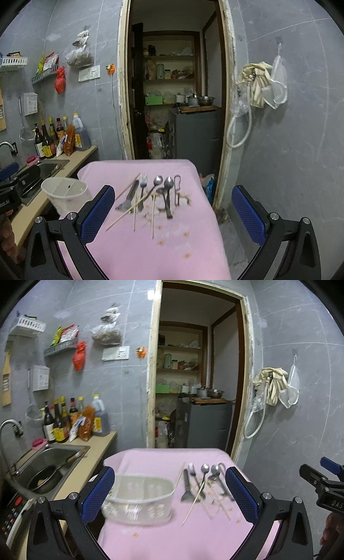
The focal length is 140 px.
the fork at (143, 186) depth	48.4cm
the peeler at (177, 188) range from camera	46.5cm
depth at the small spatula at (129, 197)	42.2cm
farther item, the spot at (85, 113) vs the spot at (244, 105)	the spot at (85, 113)
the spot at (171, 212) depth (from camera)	36.1cm
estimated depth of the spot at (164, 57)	183.8cm
